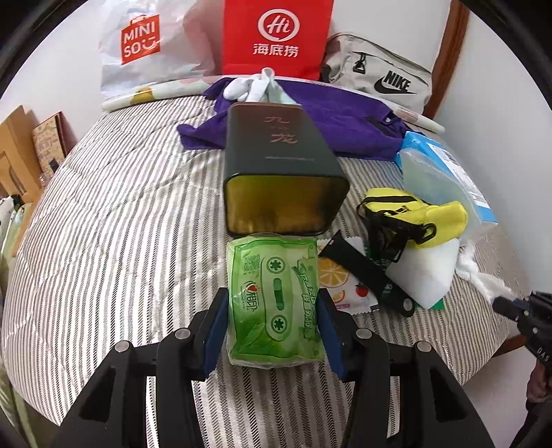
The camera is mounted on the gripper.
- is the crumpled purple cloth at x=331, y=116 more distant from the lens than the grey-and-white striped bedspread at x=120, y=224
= yes
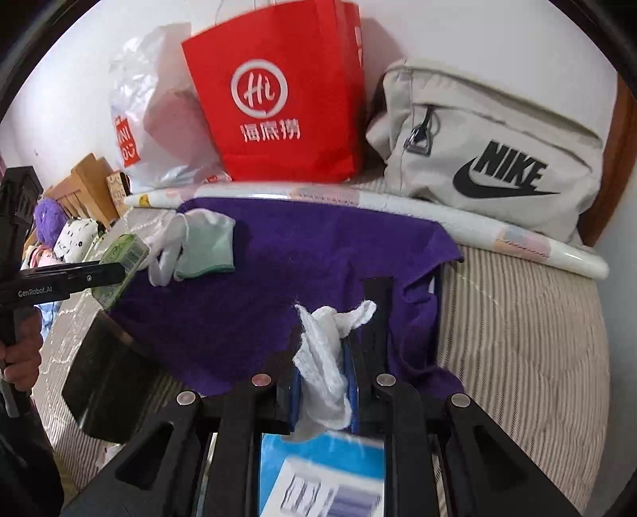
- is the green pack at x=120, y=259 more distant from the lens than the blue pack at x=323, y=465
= yes
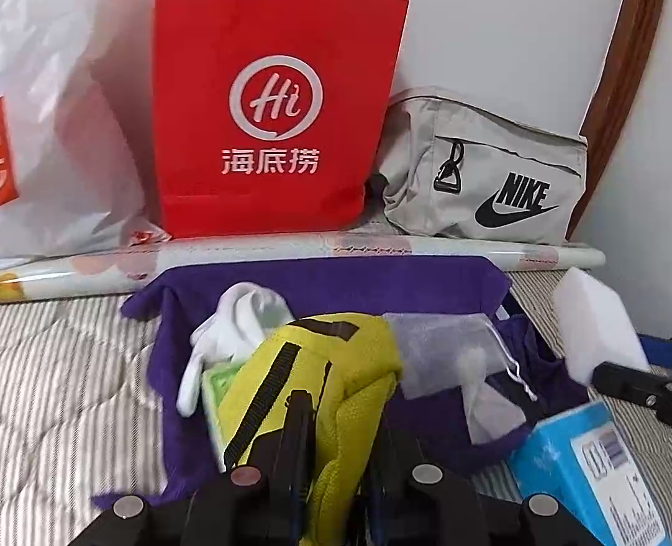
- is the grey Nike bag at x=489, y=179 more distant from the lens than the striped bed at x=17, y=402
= yes
